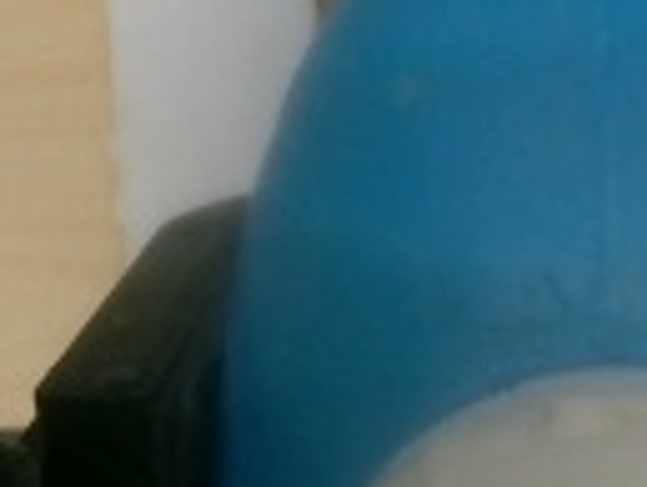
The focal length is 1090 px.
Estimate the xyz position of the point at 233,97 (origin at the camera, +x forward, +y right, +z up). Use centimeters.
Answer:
(42.7, -3.3, 5.6)

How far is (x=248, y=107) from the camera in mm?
425

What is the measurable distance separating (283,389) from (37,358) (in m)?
0.414

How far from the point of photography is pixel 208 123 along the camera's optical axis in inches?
16.96

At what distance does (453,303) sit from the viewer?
0.074m

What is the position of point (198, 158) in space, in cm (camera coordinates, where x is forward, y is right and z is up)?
(43.3, -4.7, 3.3)

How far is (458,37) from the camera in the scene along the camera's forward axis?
8.3 centimetres

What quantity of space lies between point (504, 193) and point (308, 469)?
0.077 ft

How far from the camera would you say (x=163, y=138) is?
0.438 m

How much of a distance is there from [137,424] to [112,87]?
38.2 cm

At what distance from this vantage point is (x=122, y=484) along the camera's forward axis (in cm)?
7.7

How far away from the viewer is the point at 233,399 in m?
0.083

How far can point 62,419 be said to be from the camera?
7.7 cm

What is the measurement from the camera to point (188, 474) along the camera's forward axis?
7.9cm

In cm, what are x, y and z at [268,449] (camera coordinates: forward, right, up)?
(7.9, -0.4, -1.5)
